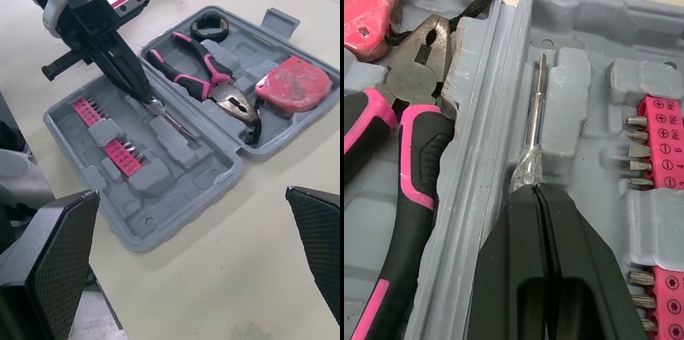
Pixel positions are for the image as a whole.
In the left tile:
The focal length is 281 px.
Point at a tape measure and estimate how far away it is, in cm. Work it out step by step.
Pixel: (291, 76)
Endpoints: (269, 108), (318, 68)
Apparent span = √((318 − 269)² + (108 − 68)²) = 63 px
Physical span ≈ 5.9 cm
Depth = focal length × physical span ÷ apparent span = 281 × 5.9 ÷ 63 = 26.3 cm
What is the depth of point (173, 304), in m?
0.210
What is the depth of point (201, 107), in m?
0.272
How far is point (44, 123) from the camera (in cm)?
30.3
